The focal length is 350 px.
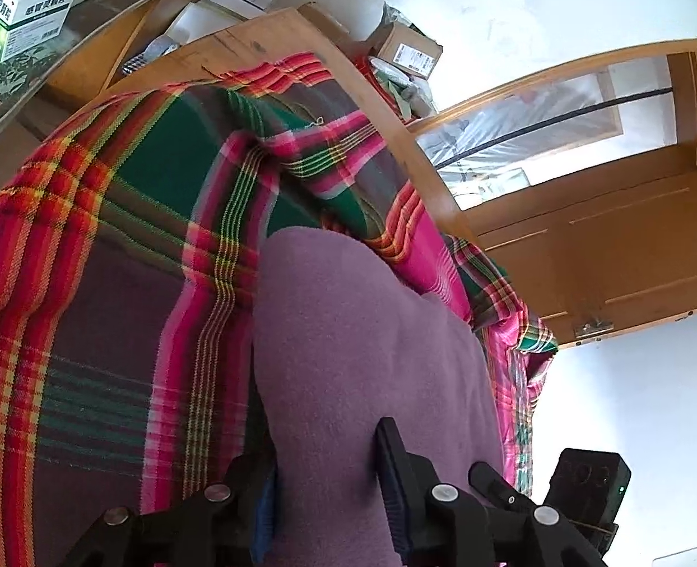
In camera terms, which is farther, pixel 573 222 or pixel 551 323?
pixel 573 222

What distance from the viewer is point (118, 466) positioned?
7.6cm

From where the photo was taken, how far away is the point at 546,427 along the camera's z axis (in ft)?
4.405

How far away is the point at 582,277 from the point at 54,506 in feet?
5.676

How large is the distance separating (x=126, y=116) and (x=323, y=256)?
0.090 meters

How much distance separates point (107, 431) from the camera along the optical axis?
7.7cm

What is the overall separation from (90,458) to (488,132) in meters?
1.950

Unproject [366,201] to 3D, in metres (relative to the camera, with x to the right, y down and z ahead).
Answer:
(0.012, -0.051, 0.210)

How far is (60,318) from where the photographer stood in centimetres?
7.3

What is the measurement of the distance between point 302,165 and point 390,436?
0.398ft

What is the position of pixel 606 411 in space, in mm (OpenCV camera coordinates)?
(1207, 525, 1175)

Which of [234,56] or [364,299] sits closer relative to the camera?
[364,299]

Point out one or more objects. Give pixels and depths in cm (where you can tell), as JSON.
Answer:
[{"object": "wooden door", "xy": [615, 257], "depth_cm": 125.2}, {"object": "green-and-white box", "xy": [27, 5]}, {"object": "purple fleece cloth", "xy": [363, 336], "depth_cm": 12.2}]

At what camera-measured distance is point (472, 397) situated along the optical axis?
0.211m

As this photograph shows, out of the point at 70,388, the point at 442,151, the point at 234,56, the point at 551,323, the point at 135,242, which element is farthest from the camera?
the point at 442,151

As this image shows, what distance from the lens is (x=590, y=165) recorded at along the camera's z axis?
1624 millimetres

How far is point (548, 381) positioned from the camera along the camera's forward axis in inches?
56.71

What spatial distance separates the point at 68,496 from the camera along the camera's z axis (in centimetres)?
5.9
